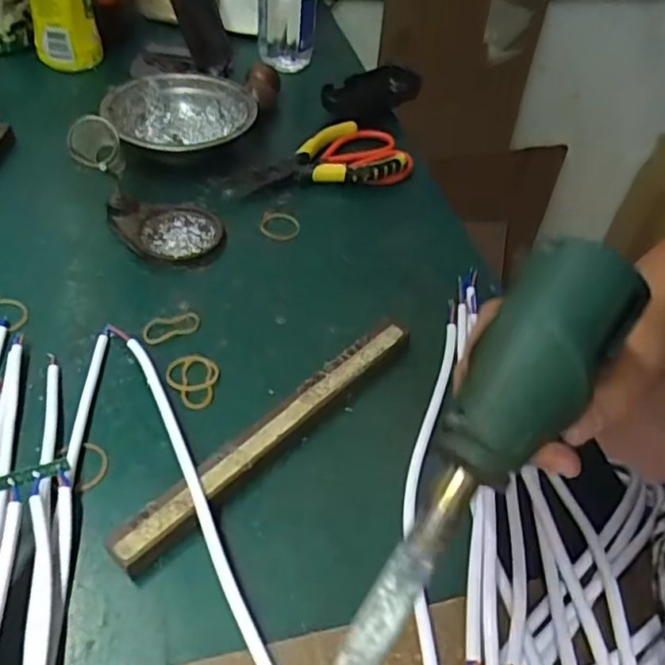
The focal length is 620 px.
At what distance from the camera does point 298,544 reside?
0.32 m

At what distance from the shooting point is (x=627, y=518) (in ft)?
1.08

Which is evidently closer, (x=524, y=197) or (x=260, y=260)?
(x=260, y=260)

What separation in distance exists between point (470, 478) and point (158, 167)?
392 millimetres

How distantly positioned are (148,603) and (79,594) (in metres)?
0.03

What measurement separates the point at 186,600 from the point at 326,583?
0.07 m

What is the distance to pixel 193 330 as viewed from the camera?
0.41 meters

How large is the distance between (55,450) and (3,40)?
47.1 centimetres

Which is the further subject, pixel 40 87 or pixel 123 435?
pixel 40 87

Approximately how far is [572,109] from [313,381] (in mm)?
688

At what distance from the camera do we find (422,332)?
1.402ft

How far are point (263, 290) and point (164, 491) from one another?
6.47 inches

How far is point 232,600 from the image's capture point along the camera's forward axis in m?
0.29

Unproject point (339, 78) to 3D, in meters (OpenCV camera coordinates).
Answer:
(0.007, -0.255, 0.624)

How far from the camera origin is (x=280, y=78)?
1.985ft

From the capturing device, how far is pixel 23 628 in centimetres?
26.6

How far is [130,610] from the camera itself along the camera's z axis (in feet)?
0.95

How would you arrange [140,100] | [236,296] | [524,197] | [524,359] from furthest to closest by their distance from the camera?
[524,197], [140,100], [236,296], [524,359]

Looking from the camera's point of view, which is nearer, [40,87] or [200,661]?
[200,661]

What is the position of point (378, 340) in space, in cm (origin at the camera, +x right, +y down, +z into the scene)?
(2.9, 0.5, 39.4)

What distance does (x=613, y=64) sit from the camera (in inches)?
31.35

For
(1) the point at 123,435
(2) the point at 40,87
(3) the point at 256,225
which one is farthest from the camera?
(2) the point at 40,87

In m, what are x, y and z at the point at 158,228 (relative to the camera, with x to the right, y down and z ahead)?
(-0.131, -0.079, 0.469)
